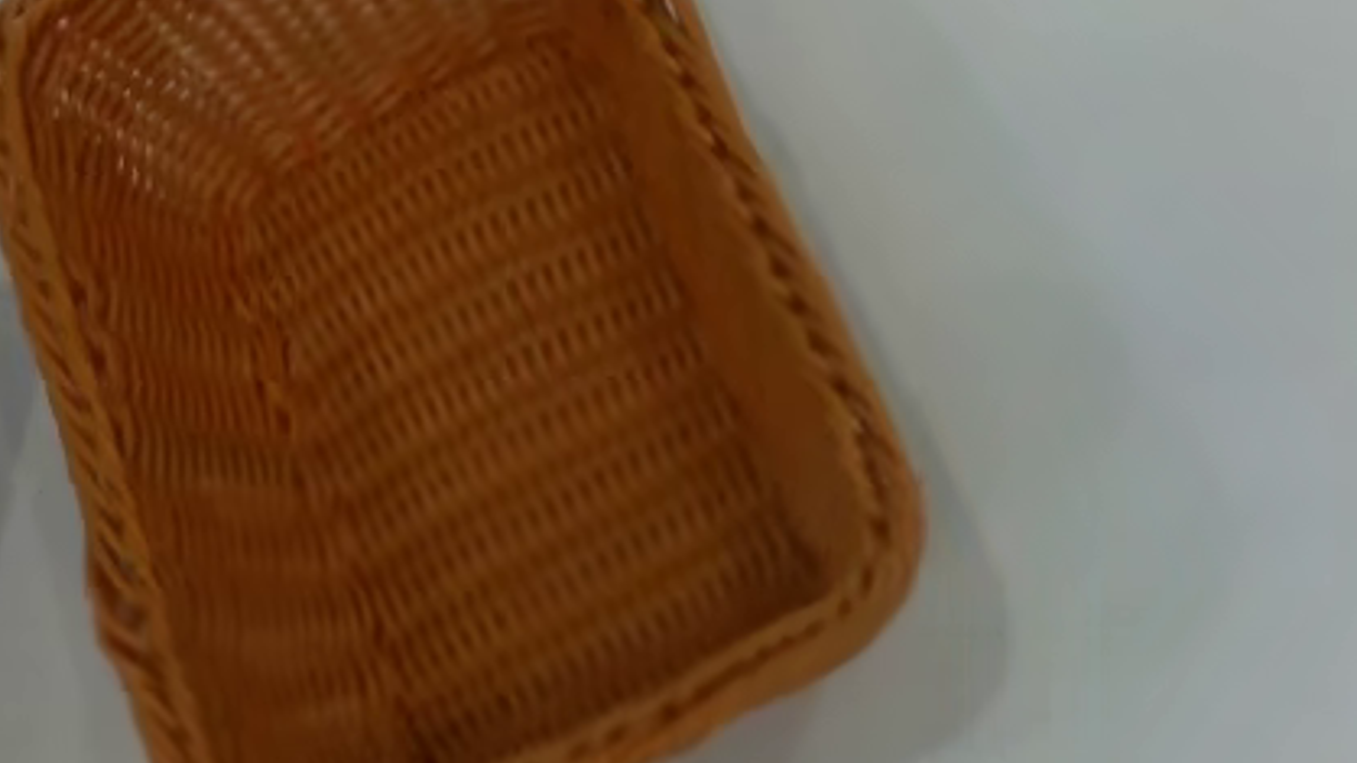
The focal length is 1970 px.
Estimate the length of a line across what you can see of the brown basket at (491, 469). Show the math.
Actual span ≈ 19.9 cm
Opposite edges: (73, 471), (754, 155)
Apparent span = sqrt((754 - 73)^2 + (471 - 155)^2) = 751 px
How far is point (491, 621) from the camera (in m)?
0.564
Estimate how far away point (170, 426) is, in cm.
56.2
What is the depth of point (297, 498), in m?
0.591
